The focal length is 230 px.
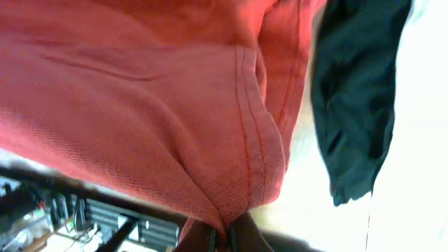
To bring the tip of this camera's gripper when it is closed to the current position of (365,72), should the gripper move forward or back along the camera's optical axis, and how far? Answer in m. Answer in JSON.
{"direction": "forward", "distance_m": 0.168}

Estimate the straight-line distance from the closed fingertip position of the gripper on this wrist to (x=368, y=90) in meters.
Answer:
0.260

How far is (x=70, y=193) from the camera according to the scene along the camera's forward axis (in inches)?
18.57

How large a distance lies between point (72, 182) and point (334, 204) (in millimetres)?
514

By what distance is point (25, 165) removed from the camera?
509 millimetres

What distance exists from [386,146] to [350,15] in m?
0.162

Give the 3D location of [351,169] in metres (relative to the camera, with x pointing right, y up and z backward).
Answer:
(0.179, -0.061, -0.314)

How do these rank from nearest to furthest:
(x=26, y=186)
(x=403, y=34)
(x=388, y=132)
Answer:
(x=403, y=34), (x=388, y=132), (x=26, y=186)

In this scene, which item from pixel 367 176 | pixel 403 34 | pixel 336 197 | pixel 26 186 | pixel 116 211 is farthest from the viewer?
pixel 26 186

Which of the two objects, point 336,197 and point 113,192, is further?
point 113,192

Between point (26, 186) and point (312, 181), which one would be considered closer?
point (312, 181)

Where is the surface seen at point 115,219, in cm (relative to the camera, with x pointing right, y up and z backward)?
(-21.5, -19.0, -45.7)

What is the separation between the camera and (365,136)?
0.292 meters

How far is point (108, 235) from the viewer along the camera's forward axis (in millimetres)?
481

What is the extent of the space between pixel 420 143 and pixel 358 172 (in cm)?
7.9

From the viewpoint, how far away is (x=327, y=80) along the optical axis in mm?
287

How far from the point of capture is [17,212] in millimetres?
450

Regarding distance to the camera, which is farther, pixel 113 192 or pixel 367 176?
pixel 113 192

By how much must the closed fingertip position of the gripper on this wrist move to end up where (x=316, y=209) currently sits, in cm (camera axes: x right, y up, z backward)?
(15.0, -9.9, -26.5)

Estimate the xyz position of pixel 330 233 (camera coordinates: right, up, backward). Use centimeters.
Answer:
(17.6, -17.6, -36.7)

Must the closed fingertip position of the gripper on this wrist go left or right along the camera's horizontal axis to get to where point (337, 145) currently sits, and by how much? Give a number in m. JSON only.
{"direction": "right", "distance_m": 0.158}

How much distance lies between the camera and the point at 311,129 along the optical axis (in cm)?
32.3

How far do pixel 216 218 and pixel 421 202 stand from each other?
37.2cm

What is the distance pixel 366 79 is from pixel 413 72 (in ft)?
0.145

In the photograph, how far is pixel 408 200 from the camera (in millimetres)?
313

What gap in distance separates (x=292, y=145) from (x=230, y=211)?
278mm

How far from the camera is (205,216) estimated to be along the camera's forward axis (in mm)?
73
